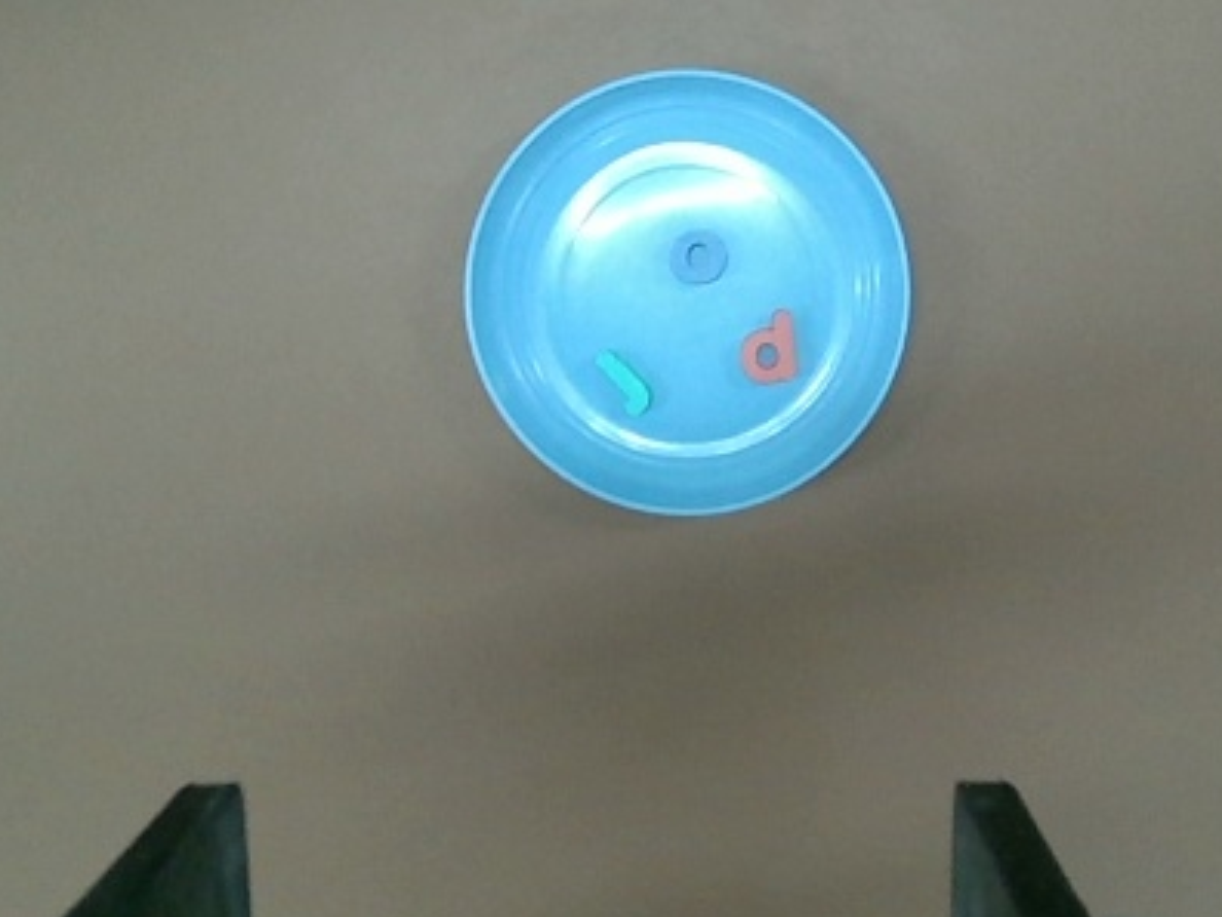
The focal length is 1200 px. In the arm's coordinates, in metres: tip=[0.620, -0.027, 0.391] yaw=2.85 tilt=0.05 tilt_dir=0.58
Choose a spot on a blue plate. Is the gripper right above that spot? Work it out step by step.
Blue plate: pixel (686, 279)
Going straight down, the gripper lands at: (684, 384)
Error right in the image ≈ 0.002 m
Error up in the image ≈ 0.049 m
Image right, in the arm's axes = (cos(yaw), sin(yaw)) = (cos(2.85), sin(2.85)) = (-0.958, 0.287)
Image up, in the arm's axes = (-sin(yaw), cos(yaw)) = (-0.287, -0.958)
Move = error right · image right + error up · image up = 0.002 · (-0.958, 0.287) + 0.049 · (-0.287, -0.958) = (-0.016, -0.046) m
Target = tip + move = (0.620, -0.027) + (-0.016, -0.046) = (0.604, -0.073) m
Distance to move = √((-0.016)² + (-0.046)²) = 0.049 m
Lined up (within 0.02 m)? 0.049 ≥ 0.02, so no
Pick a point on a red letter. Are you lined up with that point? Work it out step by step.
Red letter: pixel (769, 356)
Going straight down, the gripper lands at: (684, 384)
Error right in the image ≈ 0.040 m
Error up in the image ≈ 0.013 m
Image right, in the arm's axes = (cos(yaw), sin(yaw)) = (cos(2.85), sin(2.85)) = (-0.958, 0.287)
Image up, in the arm's axes = (-sin(yaw), cos(yaw)) = (-0.287, -0.958)
Move = error right · image right + error up · image up = 0.040 · (-0.958, 0.287) + 0.013 · (-0.287, -0.958) = (-0.042, -0.001) m
Target = tip + move = (0.620, -0.027) + (-0.042, -0.001) = (0.578, -0.028) m
Distance to move = √((-0.042)² + (-0.001)²) = 0.042 m
Lined up (within 0.02 m)? 0.042 ≥ 0.02, so no
